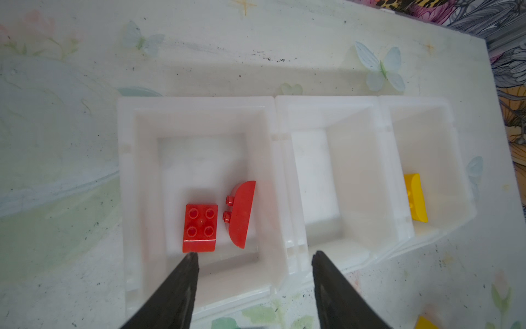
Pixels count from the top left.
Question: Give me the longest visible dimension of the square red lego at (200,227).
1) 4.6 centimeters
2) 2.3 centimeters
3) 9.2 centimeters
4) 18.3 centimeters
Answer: 1

